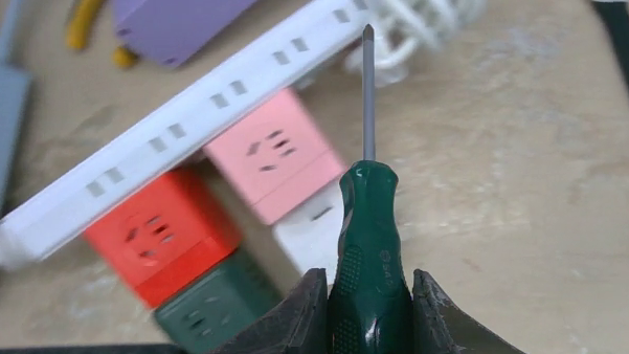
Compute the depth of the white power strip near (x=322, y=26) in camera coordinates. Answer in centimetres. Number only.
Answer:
25.4
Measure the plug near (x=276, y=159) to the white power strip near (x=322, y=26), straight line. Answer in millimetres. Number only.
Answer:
79
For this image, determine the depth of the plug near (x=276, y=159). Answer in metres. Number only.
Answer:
0.260
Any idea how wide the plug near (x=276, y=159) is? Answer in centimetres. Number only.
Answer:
5.9
